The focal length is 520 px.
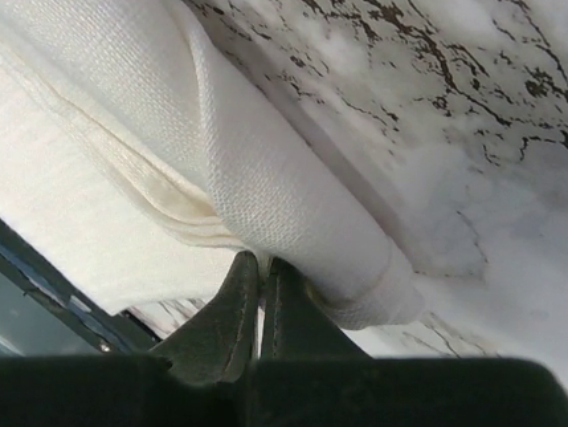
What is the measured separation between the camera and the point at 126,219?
7.03 inches

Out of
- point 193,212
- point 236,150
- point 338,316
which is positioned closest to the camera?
point 236,150

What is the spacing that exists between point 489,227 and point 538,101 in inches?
1.32

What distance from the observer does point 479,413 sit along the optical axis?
0.032 m

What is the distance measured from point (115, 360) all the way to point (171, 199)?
0.394 ft

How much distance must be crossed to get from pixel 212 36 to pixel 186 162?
0.028 metres

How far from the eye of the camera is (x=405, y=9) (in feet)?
0.275

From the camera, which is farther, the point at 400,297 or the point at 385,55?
the point at 400,297

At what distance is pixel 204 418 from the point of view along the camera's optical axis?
4.8 cm

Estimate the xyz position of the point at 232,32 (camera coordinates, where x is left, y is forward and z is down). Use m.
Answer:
(0.011, 0.107, -0.038)

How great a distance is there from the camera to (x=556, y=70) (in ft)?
0.256

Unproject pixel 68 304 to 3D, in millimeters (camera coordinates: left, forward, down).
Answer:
(152, 369, 64)

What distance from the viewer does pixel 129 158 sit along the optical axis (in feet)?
0.493

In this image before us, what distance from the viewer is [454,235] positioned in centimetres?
11.6

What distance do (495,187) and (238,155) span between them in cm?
5.1

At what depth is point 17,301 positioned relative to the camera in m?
0.466

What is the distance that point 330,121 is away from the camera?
0.364 feet

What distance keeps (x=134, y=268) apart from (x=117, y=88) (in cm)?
10.8

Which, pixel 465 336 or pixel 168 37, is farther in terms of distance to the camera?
pixel 465 336

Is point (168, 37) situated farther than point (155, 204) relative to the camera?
No

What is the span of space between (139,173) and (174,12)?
6.0cm

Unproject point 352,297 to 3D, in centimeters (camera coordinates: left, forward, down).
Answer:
(-1.6, 12.0, 1.9)

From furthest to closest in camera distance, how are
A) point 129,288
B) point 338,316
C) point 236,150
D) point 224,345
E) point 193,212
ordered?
point 129,288 > point 193,212 > point 338,316 > point 236,150 > point 224,345
